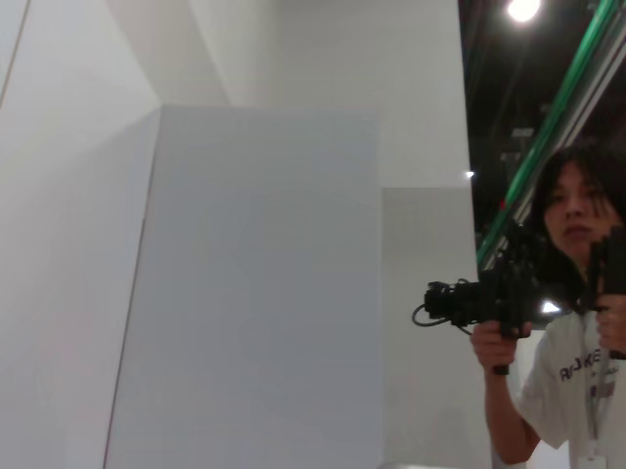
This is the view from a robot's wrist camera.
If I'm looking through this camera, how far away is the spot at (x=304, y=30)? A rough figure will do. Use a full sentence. Seen from the camera, the spot at (x=304, y=30) lies at a depth of 225 centimetres.
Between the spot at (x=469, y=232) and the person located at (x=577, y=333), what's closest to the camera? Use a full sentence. Out of the spot at (x=469, y=232) and the person located at (x=577, y=333), closest to the camera is the person located at (x=577, y=333).
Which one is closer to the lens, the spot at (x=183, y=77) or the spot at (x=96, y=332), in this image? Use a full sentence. Out of the spot at (x=183, y=77) and the spot at (x=96, y=332), closest to the camera is the spot at (x=96, y=332).
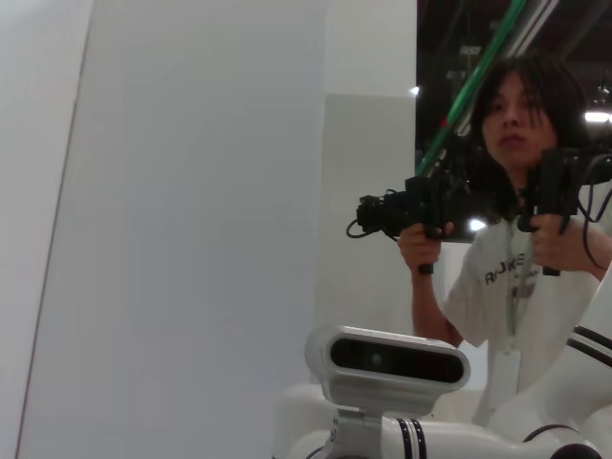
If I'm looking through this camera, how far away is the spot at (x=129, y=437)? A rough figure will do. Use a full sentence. Seen from the camera, the spot at (x=129, y=437) lies at a depth of 78 centimetres.
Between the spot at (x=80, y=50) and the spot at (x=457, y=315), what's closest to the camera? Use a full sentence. Out of the spot at (x=80, y=50) and the spot at (x=457, y=315), closest to the camera is the spot at (x=80, y=50).
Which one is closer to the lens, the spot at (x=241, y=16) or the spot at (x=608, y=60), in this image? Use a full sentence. Out of the spot at (x=241, y=16) and the spot at (x=608, y=60), closest to the camera is the spot at (x=241, y=16).
